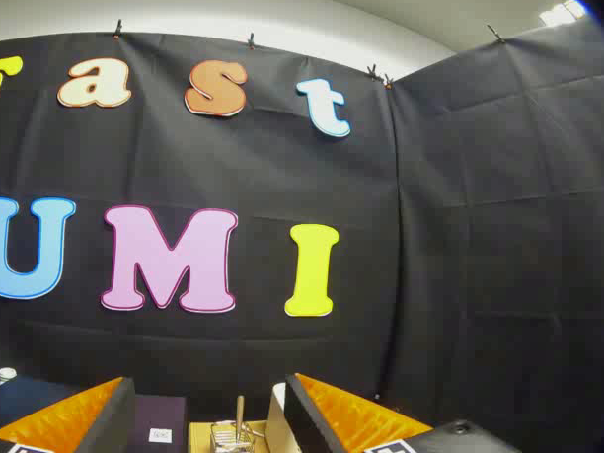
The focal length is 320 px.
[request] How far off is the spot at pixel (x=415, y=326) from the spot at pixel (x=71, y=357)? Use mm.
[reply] Around 1081 millimeters
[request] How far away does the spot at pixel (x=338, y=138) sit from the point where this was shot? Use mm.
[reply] Around 1140 millimeters
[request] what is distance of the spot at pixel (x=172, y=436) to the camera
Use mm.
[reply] Around 303 millimeters
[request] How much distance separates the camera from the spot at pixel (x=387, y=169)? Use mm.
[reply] Around 1212 millimeters
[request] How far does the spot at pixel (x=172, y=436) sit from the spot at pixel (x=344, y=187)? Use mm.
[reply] Around 964 millimeters
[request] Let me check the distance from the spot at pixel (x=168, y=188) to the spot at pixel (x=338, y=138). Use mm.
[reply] Around 639 millimeters
